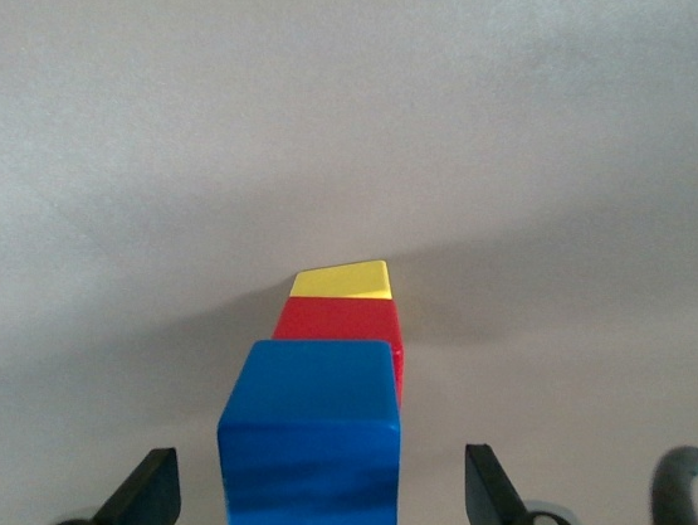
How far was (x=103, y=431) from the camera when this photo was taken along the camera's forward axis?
11.97 inches

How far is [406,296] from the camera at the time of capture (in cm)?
27.2

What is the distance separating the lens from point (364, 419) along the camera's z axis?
0.419 feet

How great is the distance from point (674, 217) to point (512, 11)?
0.448 ft

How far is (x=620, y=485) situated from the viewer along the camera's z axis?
0.309 m

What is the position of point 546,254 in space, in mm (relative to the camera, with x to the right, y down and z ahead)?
(107, -4, 263)

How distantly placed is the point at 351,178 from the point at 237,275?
0.271 ft

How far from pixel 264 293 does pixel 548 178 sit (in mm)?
164

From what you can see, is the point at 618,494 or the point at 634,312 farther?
the point at 618,494

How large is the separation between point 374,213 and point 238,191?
7.2 centimetres

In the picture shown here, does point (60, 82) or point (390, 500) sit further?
point (60, 82)

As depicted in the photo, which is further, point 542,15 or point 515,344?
point 515,344

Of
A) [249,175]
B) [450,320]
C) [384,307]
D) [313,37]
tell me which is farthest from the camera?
[450,320]

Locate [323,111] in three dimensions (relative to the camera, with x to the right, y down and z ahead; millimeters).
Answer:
(-12, -75, 243)

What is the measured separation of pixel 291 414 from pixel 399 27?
0.186m

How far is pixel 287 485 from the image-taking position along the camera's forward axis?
5.19 inches

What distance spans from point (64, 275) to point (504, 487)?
25.5cm

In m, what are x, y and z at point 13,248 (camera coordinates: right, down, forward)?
(-0.185, -0.008, 0.268)

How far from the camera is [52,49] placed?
0.777ft

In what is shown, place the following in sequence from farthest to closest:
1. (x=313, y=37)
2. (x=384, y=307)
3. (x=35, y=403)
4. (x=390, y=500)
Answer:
(x=35, y=403) > (x=313, y=37) > (x=384, y=307) > (x=390, y=500)

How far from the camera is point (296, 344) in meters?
0.170

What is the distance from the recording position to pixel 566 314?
0.896 feet

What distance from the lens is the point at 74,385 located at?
294 millimetres
